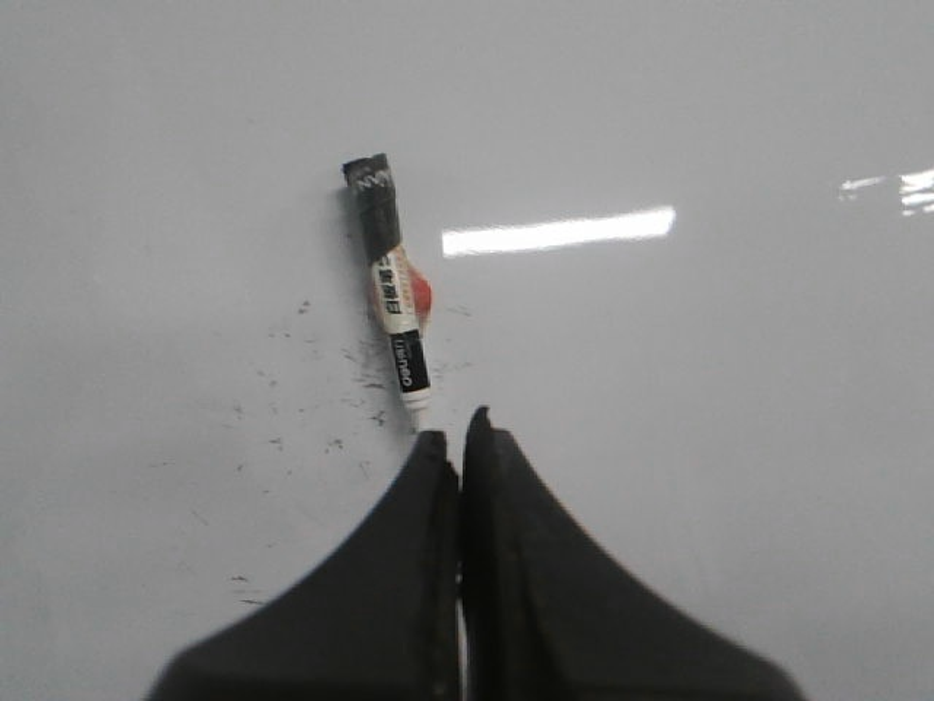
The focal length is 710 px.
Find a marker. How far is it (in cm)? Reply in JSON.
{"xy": [368, 175], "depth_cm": 32.0}
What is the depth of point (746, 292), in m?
0.371
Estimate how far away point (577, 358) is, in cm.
36.4
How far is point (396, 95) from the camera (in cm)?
34.7
